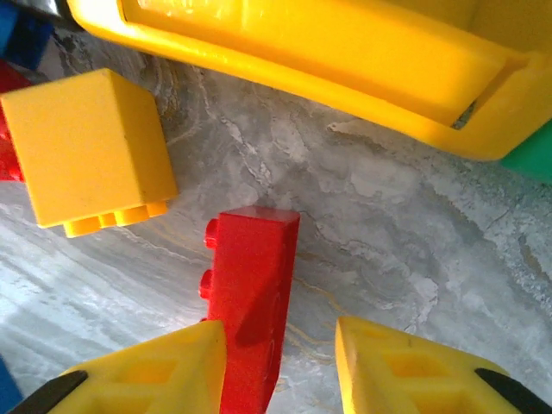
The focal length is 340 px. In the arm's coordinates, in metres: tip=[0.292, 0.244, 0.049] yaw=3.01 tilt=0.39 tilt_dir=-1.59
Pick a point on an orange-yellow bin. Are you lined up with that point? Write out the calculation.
Orange-yellow bin: pixel (345, 61)
Spot straight below the gripper: (281, 328)
Gap right in the image ≈ 0.018 m
Gap up in the image ≈ 0.071 m
Image right, in the arm's axes = (cos(yaw), sin(yaw)) = (cos(3.01), sin(3.01)) = (-0.991, 0.131)
Image up, in the arm's axes = (-sin(yaw), cos(yaw)) = (-0.131, -0.991)
Move = gap right × image right + gap up × image up = 0.018 × (-0.991, 0.131) + 0.071 × (-0.131, -0.991) = (-0.027, -0.068) m
New position = tip + move = (0.292, 0.244) + (-0.027, -0.068) = (0.265, 0.176) m
Distance to move = √((-0.027)² + (-0.068)²) = 0.073 m
Lined up (within 0.02 m)? 0.073 ≥ 0.02, so no
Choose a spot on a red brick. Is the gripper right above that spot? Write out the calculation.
Red brick: pixel (249, 293)
Spot straight below the gripper: (281, 328)
Gap right in the image ≈ -0.009 m
Gap up in the image ≈ 0.010 m
Image right, in the arm's axes = (cos(yaw), sin(yaw)) = (cos(3.01), sin(3.01)) = (-0.991, 0.131)
Image up, in the arm's axes = (-sin(yaw), cos(yaw)) = (-0.131, -0.991)
Move = gap right × image right + gap up × image up = -0.009 × (-0.991, 0.131) + 0.010 × (-0.131, -0.991) = (0.008, -0.011) m
New position = tip + move = (0.292, 0.244) + (0.008, -0.011) = (0.300, 0.233) m
Distance to move = √(0.008² + (-0.011)²) = 0.014 m
Lined up (within 0.02 m)? 0.014 < 0.02, so yes
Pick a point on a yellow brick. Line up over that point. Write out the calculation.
Yellow brick: pixel (91, 147)
Spot straight below the gripper: (281, 328)
Gap right in the image ≈ -0.051 m
Gap up in the image ≈ 0.053 m
Image right, in the arm's axes = (cos(yaw), sin(yaw)) = (cos(3.01), sin(3.01)) = (-0.991, 0.131)
Image up, in the arm's axes = (-sin(yaw), cos(yaw)) = (-0.131, -0.991)
Move = gap right × image right + gap up × image up = -0.051 × (-0.991, 0.131) + 0.053 × (-0.131, -0.991) = (0.044, -0.059) m
New position = tip + move = (0.292, 0.244) + (0.044, -0.059) = (0.336, 0.185) m
Distance to move = √(0.044² + (-0.059)²) = 0.074 m
Lined up before moving (within 0.02 m)? 0.074 ≥ 0.02, so no
